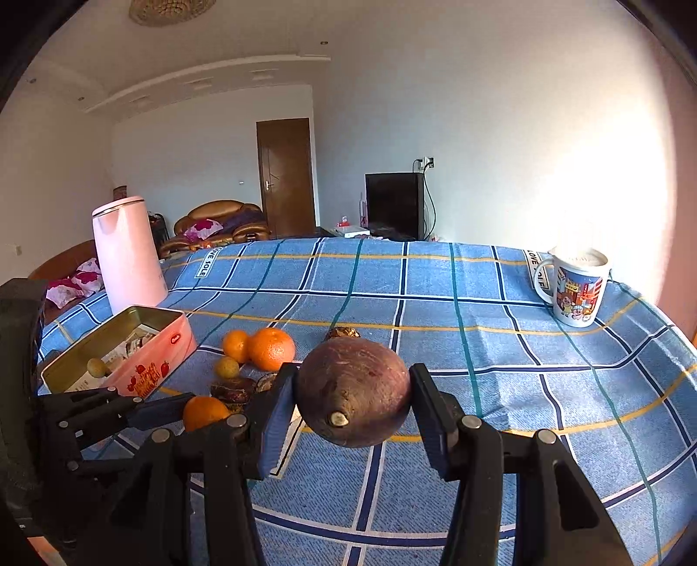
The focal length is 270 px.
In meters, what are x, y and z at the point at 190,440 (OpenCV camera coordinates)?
(-0.050, 0.044, 0.064)

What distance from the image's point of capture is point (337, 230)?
7.764 feet

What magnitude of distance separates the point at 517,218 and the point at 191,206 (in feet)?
14.11

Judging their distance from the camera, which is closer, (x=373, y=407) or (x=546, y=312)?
(x=373, y=407)

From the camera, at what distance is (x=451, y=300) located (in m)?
0.36

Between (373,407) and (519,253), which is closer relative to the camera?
(373,407)

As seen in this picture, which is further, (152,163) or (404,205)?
(152,163)

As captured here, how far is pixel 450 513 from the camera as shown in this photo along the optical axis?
0.11 meters

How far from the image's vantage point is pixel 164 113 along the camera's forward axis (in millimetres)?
2716

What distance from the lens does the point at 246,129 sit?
11.259 ft

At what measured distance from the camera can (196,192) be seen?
349.0cm

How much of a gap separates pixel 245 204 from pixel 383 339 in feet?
13.22

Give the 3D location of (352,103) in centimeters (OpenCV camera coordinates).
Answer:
(1.2, -212.1, 232.2)

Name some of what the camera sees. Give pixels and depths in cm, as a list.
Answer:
- blue plaid cloth (501, 313): 32.8 cm

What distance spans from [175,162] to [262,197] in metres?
1.66

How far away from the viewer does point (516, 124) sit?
877 millimetres

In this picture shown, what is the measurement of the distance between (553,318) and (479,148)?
4.102ft

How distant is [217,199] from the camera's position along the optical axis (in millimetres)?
3673
